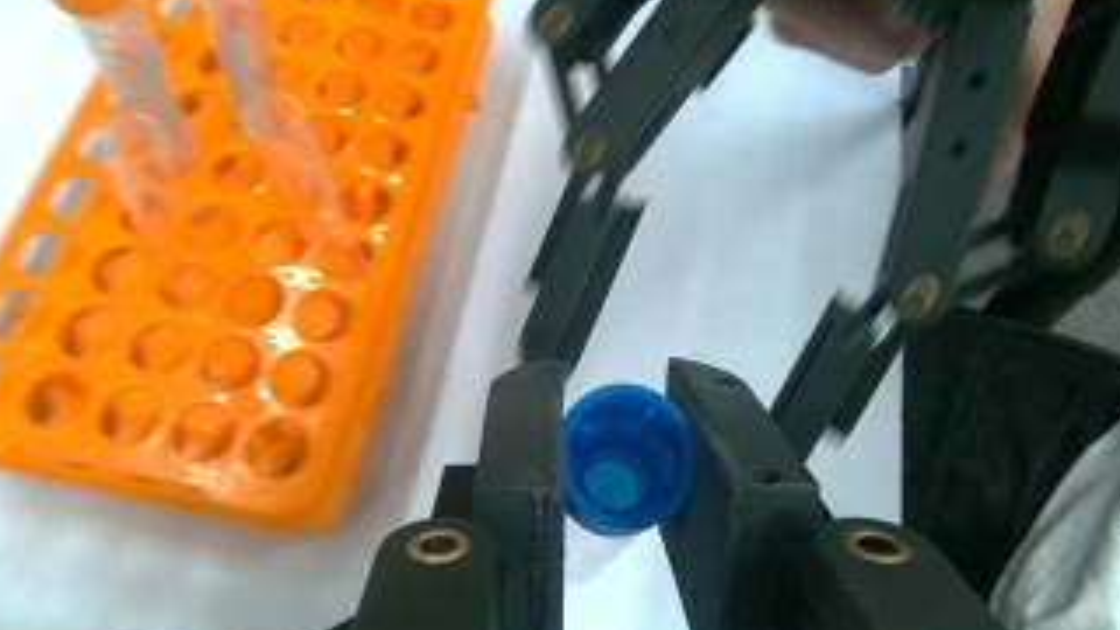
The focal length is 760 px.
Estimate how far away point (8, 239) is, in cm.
23.9
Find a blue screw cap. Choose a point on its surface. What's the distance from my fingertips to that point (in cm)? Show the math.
Where the fingertips would meet: at (607, 425), depth ≈ 11.4 cm
Blue screw cap: at (631, 463), depth ≈ 10.0 cm
Forward = object depth − fingertip depth = 10.0 − 11.4 = -1.4 cm
Right of the fingertips ≈ 0.2 cm
Down from the fingertips ≈ 0.4 cm
Distance = √(forward² + right² + down²) = √((-1.4)² + 0.2² + 0.4²) = 1.5 cm
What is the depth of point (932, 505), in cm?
40.4
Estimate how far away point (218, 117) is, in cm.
26.7
